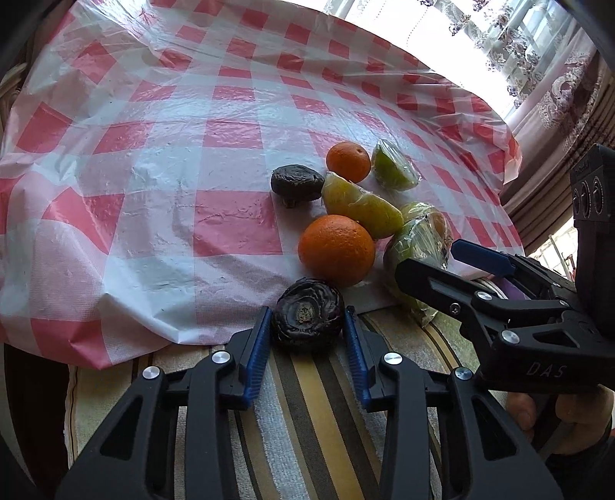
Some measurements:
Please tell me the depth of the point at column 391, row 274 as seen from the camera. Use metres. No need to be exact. 0.14
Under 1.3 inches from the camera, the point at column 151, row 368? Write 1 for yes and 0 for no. 0
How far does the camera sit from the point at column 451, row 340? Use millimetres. 135
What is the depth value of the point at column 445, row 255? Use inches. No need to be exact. 6
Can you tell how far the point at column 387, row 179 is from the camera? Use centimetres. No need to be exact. 21
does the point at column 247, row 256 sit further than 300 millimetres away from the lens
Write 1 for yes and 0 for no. 0
